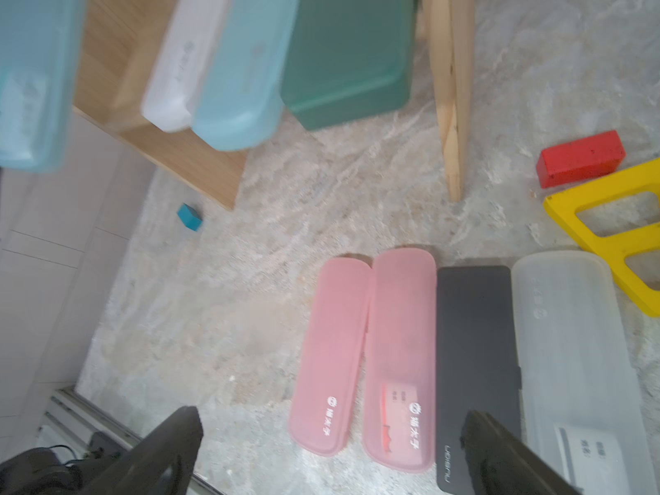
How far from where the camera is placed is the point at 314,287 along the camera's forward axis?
0.398m

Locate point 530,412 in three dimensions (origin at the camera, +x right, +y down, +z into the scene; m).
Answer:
(0.183, 0.141, 0.246)

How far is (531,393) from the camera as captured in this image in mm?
250

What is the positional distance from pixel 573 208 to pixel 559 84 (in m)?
0.153

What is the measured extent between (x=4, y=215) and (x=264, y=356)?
0.607m

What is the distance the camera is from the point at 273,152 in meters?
0.526

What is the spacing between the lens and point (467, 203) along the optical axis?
0.336 m

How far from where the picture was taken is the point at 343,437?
0.304 metres

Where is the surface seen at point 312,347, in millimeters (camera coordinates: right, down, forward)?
(-24, 122, 352)

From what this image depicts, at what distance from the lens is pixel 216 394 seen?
41.1cm

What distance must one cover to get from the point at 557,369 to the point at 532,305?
5.6cm

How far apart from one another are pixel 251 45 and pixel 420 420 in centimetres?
33.2

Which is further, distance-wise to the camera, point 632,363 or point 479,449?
point 632,363

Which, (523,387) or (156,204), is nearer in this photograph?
(523,387)

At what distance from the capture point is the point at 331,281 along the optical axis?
372 millimetres

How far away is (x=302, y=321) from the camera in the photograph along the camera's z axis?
0.390 m
